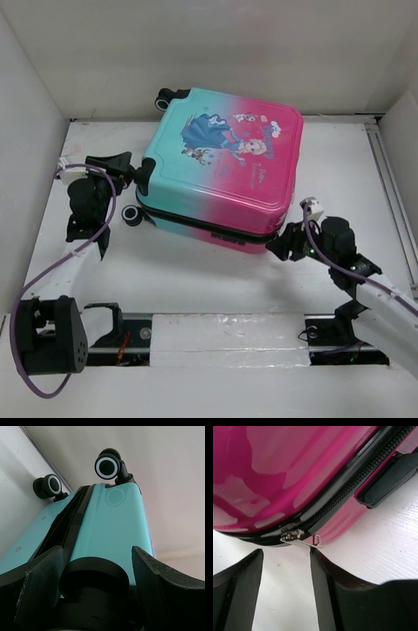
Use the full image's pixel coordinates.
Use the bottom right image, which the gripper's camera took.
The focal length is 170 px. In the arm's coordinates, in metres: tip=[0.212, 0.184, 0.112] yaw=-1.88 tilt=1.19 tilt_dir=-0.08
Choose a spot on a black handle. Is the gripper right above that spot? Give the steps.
Black handle: pixel (394, 475)
Spot straight below the gripper: (286, 551)
Offset right in the image ~ 0.089 m
Offset up in the image ~ 0.049 m
Image right, in the arm's axes = (cos(yaw), sin(yaw)) = (cos(-1.88), sin(-1.88)) = (-0.304, -0.953)
Image up, in the arm's axes = (-sin(yaw), cos(yaw)) = (0.953, -0.304)
Move = offset right * image right + offset up * image up = 0.089 * (-0.304, -0.953) + 0.049 * (0.953, -0.304) = (0.020, -0.100) m
New position = tip + move = (0.212, 0.184) + (0.020, -0.100) = (0.232, 0.084) m
Length of the move = sqrt(0.020**2 + (-0.100)**2) = 0.102 m
Lined up (within 0.02 m)? 0.102 >= 0.02, so no
